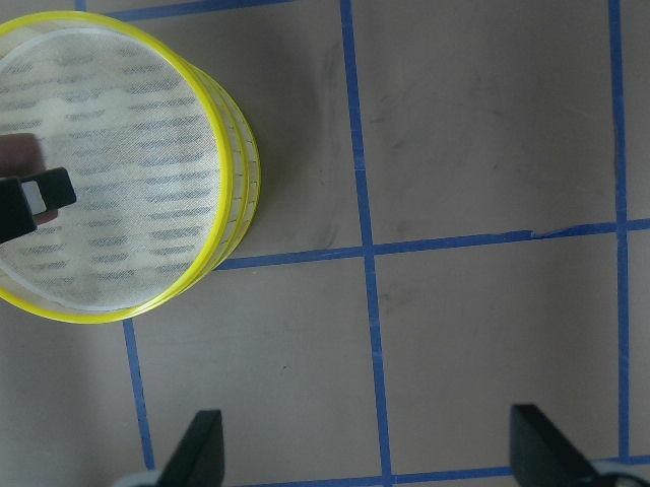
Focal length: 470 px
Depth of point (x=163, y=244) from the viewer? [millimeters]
About 368 millimeters
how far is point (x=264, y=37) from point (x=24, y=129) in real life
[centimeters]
About 21.2 centimeters
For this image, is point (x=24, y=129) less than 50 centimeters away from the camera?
Yes
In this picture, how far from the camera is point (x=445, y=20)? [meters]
About 0.420 meters
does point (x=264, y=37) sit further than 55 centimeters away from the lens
No
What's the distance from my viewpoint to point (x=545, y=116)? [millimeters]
About 428 millimeters
